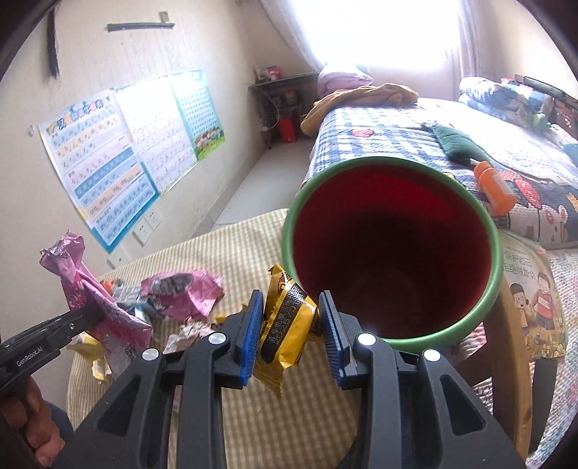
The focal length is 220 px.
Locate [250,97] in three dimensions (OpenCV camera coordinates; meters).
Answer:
(-0.390, -1.459, 1.850)

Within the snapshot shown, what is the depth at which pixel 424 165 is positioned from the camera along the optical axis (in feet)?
0.794

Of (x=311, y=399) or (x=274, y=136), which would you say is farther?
(x=274, y=136)

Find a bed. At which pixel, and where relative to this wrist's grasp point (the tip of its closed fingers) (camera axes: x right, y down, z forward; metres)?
(415, 127), offset (0.479, -0.478, 0.534)

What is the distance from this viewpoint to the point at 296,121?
2166 millimetres

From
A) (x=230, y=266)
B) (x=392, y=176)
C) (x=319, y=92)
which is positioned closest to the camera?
(x=392, y=176)

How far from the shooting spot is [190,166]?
1.140 m

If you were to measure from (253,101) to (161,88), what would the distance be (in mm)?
1305

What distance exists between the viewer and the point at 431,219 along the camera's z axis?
0.920 ft

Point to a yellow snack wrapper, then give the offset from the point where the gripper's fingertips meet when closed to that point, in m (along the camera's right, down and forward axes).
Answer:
(289, 318), offset (-0.001, -0.001, -0.027)

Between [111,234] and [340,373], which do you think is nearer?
[340,373]

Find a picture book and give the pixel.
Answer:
(535, 289)

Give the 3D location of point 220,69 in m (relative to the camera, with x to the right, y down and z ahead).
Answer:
(-0.551, -1.381, 1.300)

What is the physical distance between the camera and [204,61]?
43.28 inches

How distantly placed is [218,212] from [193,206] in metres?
0.248

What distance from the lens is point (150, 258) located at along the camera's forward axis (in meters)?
0.451

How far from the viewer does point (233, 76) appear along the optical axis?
59.52 inches

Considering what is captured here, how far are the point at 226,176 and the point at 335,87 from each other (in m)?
1.209

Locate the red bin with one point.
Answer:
(390, 253)

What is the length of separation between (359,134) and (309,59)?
6.344ft

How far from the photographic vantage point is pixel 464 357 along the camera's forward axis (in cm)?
16.9
